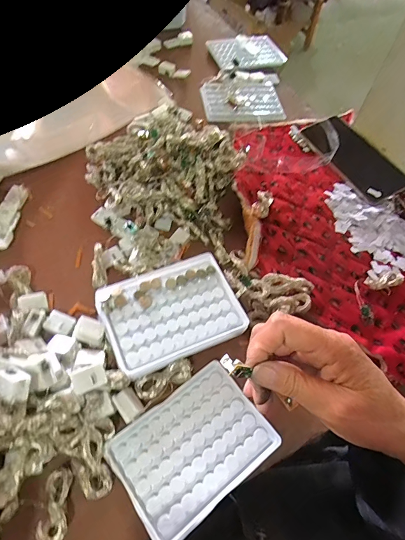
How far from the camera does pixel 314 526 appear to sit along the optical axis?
376mm

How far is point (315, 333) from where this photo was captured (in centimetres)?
24.9

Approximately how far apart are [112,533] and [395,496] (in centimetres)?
25.3

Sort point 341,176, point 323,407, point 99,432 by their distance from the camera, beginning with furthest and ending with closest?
1. point 341,176
2. point 99,432
3. point 323,407

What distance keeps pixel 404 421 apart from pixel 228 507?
247mm

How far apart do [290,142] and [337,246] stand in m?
0.193

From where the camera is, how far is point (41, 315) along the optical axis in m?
0.360

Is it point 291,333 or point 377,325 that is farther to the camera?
point 377,325

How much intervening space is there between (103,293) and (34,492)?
0.577ft

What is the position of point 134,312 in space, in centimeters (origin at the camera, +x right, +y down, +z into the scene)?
(-6.7, 4.2, 36.1)

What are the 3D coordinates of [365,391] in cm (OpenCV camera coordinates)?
(10.9, 8.1, 24.2)

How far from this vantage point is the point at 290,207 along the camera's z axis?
477 millimetres

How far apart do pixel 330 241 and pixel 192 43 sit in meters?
0.505

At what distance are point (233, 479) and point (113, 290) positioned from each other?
0.206 m

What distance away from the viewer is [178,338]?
351mm

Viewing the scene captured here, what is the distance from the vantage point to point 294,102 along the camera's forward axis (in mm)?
624

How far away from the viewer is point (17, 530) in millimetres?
279

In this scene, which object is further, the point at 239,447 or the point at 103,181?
the point at 103,181

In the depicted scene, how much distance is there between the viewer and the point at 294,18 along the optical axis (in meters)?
2.054

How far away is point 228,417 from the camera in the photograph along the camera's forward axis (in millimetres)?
335

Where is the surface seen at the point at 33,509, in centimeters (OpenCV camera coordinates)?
(-13.5, 19.2, 29.1)

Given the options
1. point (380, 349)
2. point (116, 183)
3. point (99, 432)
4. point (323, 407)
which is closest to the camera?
point (323, 407)

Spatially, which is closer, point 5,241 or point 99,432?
point 99,432
